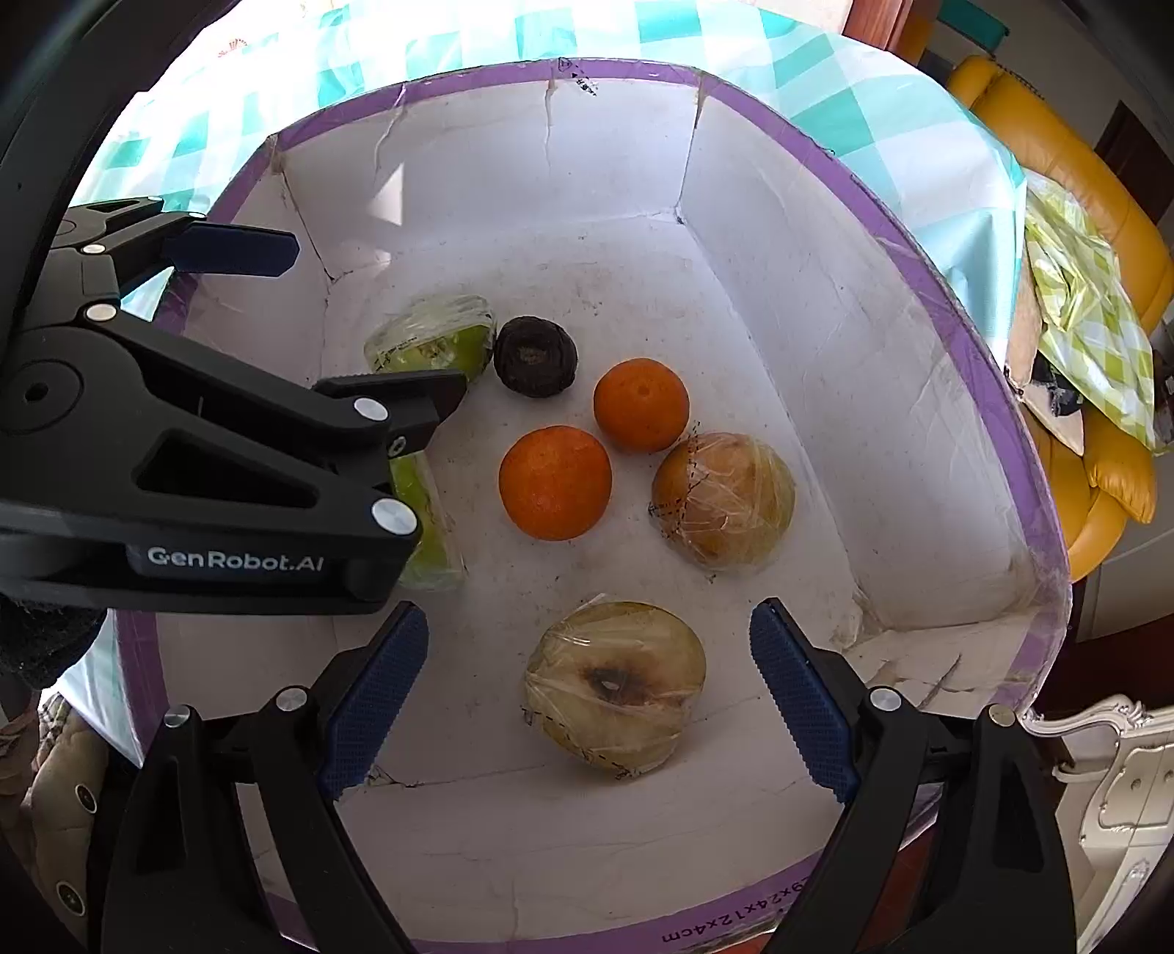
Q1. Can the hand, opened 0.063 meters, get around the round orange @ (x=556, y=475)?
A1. yes

